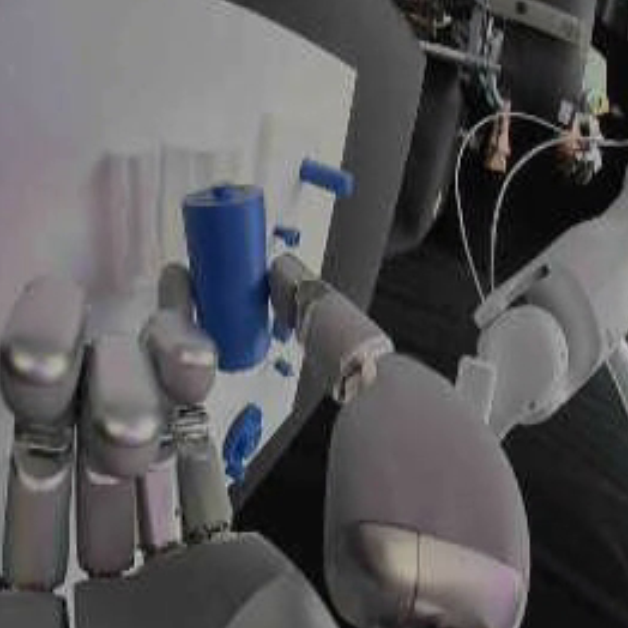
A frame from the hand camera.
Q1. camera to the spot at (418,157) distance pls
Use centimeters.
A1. around 137.2 centimeters

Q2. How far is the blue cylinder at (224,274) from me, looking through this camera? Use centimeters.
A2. around 12.6 centimeters

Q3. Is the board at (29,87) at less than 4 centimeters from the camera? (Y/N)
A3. N

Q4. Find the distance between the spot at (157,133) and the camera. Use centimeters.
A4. around 13.5 centimeters

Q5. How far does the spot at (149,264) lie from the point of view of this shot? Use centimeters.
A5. around 15.6 centimeters

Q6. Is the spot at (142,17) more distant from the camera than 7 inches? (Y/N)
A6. N

